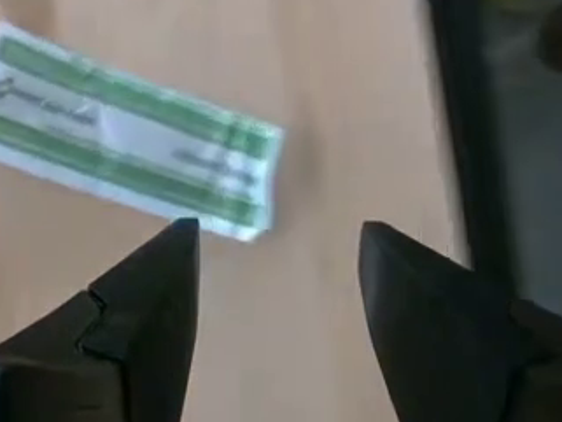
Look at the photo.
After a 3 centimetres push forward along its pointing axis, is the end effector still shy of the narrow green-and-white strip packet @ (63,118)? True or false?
True
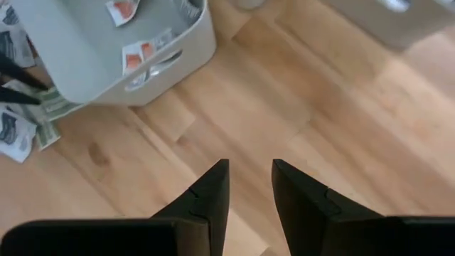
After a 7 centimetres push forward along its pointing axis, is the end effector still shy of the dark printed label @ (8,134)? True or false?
True
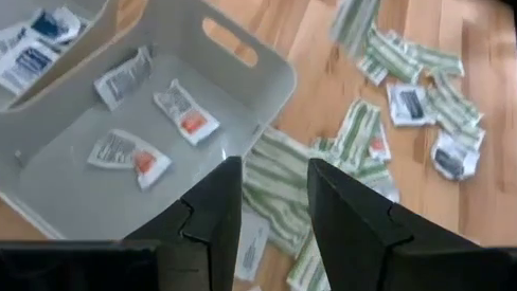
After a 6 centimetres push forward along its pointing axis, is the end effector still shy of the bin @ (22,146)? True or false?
True
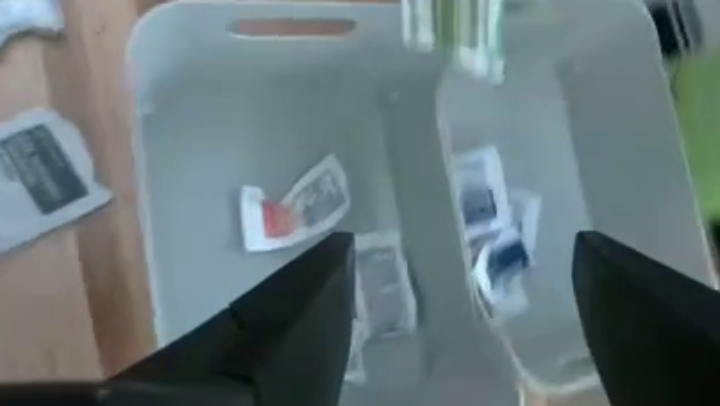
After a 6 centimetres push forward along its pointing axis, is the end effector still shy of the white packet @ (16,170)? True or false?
True
